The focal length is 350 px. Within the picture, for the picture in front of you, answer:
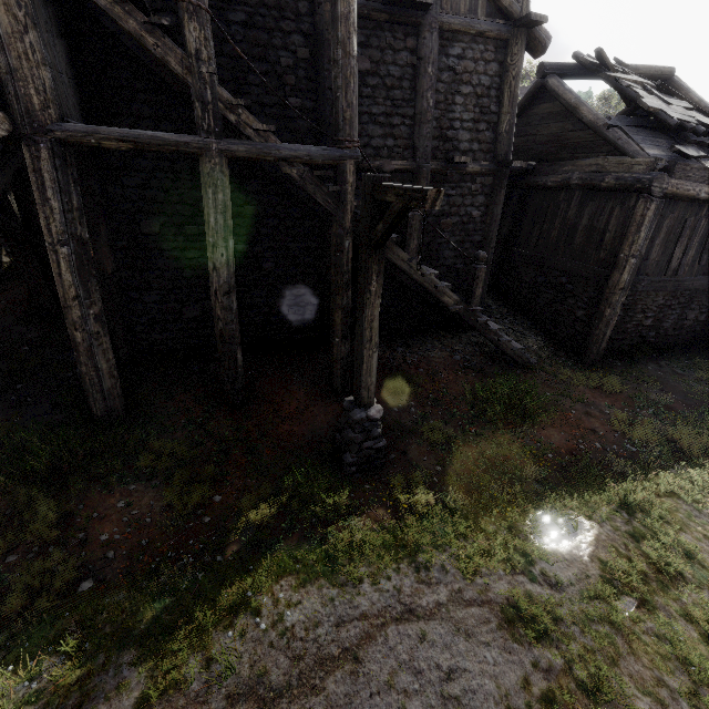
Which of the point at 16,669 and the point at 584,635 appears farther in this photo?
the point at 584,635

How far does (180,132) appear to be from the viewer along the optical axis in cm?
732

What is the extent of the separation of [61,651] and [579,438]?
9.03 m

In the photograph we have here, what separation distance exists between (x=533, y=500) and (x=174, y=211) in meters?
9.17

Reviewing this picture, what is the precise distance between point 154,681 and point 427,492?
13.6ft

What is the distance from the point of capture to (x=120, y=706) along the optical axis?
3.33m

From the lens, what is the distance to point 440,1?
780 cm

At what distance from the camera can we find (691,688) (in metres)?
3.81

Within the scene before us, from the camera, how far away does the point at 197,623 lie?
400 centimetres

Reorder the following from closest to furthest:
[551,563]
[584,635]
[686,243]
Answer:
1. [584,635]
2. [551,563]
3. [686,243]

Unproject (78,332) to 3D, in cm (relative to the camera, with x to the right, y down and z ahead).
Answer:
(-480, -38, 616)

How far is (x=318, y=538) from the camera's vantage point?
5.16 meters

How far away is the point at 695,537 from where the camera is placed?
5492 millimetres

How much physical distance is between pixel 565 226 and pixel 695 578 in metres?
9.73

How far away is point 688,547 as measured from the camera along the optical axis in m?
5.30

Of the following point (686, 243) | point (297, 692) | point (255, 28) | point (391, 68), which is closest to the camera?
point (297, 692)

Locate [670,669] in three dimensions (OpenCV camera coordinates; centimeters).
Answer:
(353, 352, 396)

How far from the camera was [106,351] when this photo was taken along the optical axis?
21.5 feet

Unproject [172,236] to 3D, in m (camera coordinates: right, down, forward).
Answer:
(-4.14, -2.68, 8.05)

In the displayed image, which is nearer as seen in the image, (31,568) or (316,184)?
(31,568)

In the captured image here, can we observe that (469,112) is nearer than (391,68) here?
No

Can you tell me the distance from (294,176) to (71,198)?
3511 millimetres

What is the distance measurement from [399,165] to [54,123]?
6.75 meters
